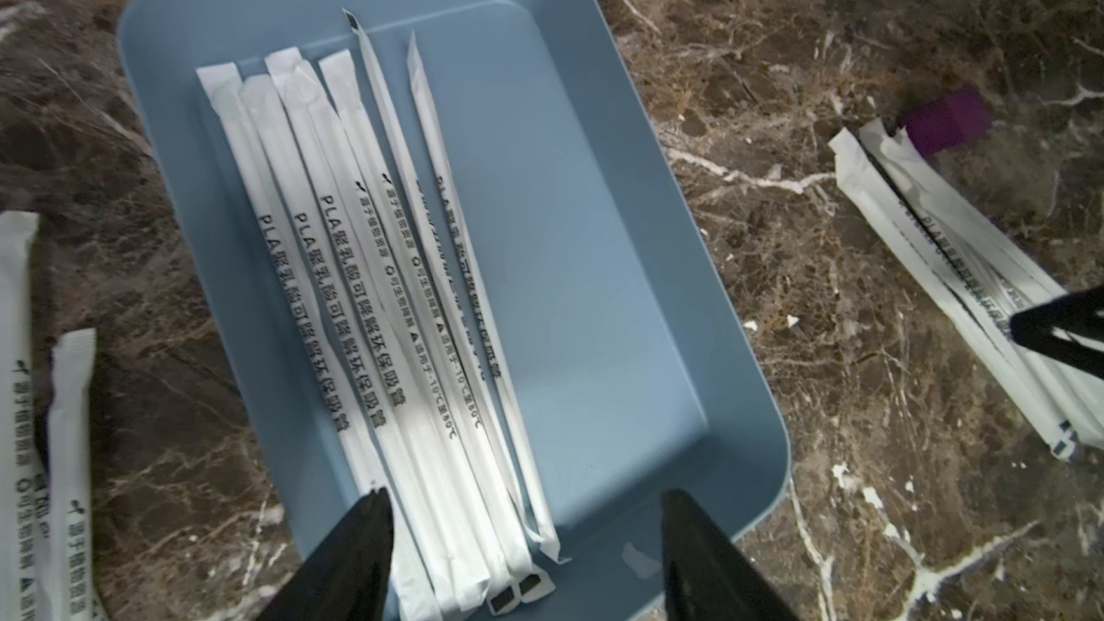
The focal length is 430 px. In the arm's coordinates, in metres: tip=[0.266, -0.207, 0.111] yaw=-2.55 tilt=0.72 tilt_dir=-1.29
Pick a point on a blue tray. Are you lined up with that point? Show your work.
Blue tray: at (609, 293)
Spot straight below the gripper: (462, 439)
Offset right in the image ~ 0.074 m
Offset up in the image ~ 0.062 m
Image right, in the arm's axes = (cos(yaw), sin(yaw)) = (cos(-2.55), sin(-2.55)) = (-0.830, -0.558)
Image up, in the arm's axes = (-sin(yaw), cos(yaw)) = (0.558, -0.830)
Move = offset right * image right + offset up * image up = 0.074 * (-0.830, -0.558) + 0.062 * (0.558, -0.830) = (-0.027, -0.093) m
Goal = tip + move = (0.266, -0.207) + (-0.027, -0.093) = (0.239, -0.300) m
Distance to move = sqrt((-0.027)**2 + (-0.093)**2) = 0.097 m
Lined up (within 0.02 m)? 0.097 >= 0.02, so no
